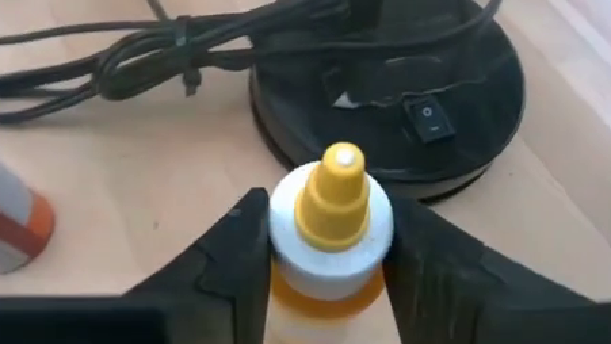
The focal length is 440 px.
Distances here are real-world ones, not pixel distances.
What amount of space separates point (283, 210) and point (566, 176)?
0.594ft

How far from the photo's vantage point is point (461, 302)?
0.216 feet

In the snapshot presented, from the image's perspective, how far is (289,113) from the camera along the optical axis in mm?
185

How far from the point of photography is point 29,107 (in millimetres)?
194

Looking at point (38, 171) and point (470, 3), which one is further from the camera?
point (470, 3)

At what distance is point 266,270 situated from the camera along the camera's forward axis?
90 millimetres

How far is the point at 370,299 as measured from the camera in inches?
4.11

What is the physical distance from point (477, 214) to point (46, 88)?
0.208 meters

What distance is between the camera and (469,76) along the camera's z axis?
197 millimetres

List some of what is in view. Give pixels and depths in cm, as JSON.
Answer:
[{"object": "yellow food coloring bottle", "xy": [327, 243], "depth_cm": 8.8}]

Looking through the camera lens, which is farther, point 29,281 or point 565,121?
point 565,121

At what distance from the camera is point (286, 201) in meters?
0.096

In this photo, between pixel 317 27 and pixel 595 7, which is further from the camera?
pixel 595 7

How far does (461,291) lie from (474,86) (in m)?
0.150

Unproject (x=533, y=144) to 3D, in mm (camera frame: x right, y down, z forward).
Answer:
(114, -14, 225)

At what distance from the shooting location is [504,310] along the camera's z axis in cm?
5.9

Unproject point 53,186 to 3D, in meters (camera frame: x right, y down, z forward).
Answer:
(-0.110, 0.006, 0.185)

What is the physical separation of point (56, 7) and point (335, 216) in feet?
0.741
